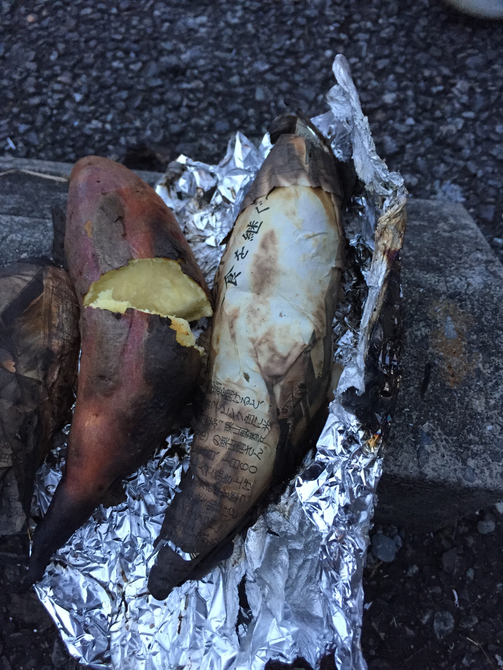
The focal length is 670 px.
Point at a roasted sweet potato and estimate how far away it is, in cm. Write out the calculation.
Location: (262, 350)
Edges: (162, 598), (316, 132)
Span in pixels = √((316 − 162)² + (598 − 132)²) = 491 px
Actual span ≈ 20.6 cm
Distance = focal length × actual span / span in pixels = 670 × 20.6 / 491 = 28.1 cm
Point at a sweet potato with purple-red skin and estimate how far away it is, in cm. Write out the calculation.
Location: (123, 337)
Edges: (39, 578), (140, 179)
Span in pixels = √((140 − 39)² + (578 − 179)²) = 412 px
Actual span ≈ 17.5 cm
Distance = focal length × actual span / span in pixels = 670 × 17.5 / 412 = 28.5 cm
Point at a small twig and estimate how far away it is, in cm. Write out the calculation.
Location: (44, 175)
Edges: (19, 170), (67, 180)
Span in pixels = √((67 − 19)² + (180 − 170)²) = 49 px
Actual span ≈ 2.8 cm
Distance = focal length × actual span / span in pixels = 670 × 2.8 / 49 = 38.3 cm
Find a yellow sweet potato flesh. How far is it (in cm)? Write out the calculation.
Location: (152, 294)
Edges: (93, 282), (210, 307)
Span in pixels = √((210 − 93)² + (307 − 282)²) = 120 px
Actual span ≈ 5.1 cm
Distance = focal length × actual span / span in pixels = 670 × 5.1 / 120 = 28.5 cm
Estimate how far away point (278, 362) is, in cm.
27.2
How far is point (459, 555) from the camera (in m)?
0.36
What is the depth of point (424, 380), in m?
0.32
